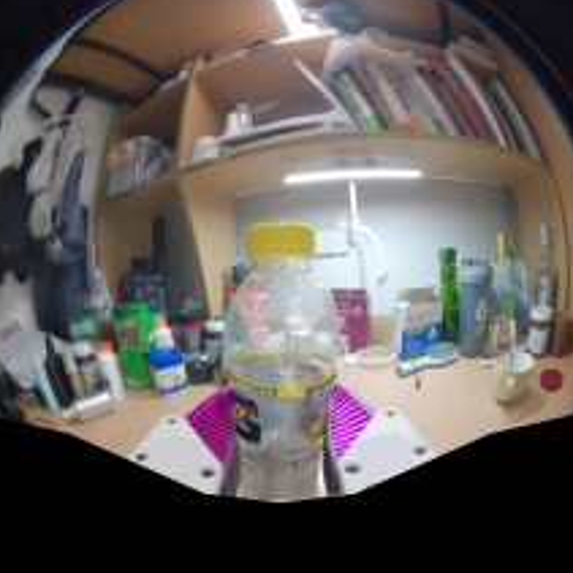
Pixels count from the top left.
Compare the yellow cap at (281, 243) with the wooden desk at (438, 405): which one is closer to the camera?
yellow cap
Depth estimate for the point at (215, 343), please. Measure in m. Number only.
0.520
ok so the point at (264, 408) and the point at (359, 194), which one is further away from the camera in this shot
point at (359, 194)
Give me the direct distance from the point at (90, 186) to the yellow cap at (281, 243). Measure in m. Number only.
0.875
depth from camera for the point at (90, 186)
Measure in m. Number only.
0.545
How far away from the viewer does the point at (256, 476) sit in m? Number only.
0.101
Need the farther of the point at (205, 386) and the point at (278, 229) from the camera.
point at (205, 386)
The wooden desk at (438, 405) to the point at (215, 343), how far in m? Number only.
0.476
